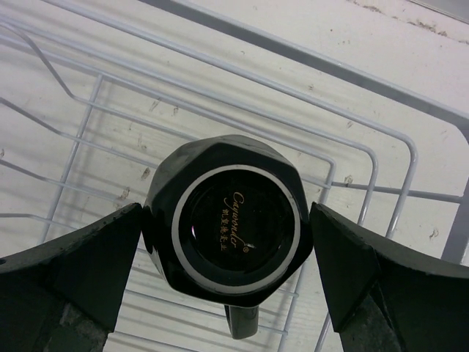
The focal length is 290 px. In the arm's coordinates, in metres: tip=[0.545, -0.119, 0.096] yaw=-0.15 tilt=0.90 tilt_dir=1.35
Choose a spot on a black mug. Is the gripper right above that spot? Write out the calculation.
Black mug: pixel (227, 231)
Where the gripper would land: (223, 225)
Gap right in the picture ≈ 0.000 m
Gap up in the picture ≈ 0.000 m
Picture right, in the arm's axes = (cos(yaw), sin(yaw)) = (cos(-0.15), sin(-0.15)) = (0.989, -0.149)
Picture up, in the arm's axes = (-sin(yaw), cos(yaw)) = (0.149, 0.989)
Move = gap right · picture right + gap up · picture up = 0.000 · (0.989, -0.149) + 0.000 · (0.149, 0.989) = (0.000, 0.000) m
Target = tip + move = (0.545, -0.119) + (0.000, 0.000) = (0.545, -0.119) m
Length of the move = √(0.000² + 0.000²) = 0.000 m
Lined up (within 0.02 m)? 0.000 < 0.02, so yes
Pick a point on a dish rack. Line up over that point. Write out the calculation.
Dish rack: pixel (274, 329)
Where the gripper would land: (223, 225)
Gap right in the picture ≈ 0.044 m
Gap up in the picture ≈ -0.092 m
Picture right, in the arm's axes = (cos(yaw), sin(yaw)) = (cos(-0.15), sin(-0.15)) = (0.989, -0.149)
Picture up, in the arm's axes = (-sin(yaw), cos(yaw)) = (0.149, 0.989)
Move = gap right · picture right + gap up · picture up = 0.044 · (0.989, -0.149) + (-0.092) · (0.149, 0.989) = (0.030, -0.098) m
Target = tip + move = (0.545, -0.119) + (0.030, -0.098) = (0.575, -0.217) m
Length of the move = √(0.030² + (-0.098)²) = 0.102 m
Lined up already (within 0.02 m)? 0.102 ≥ 0.02, so no
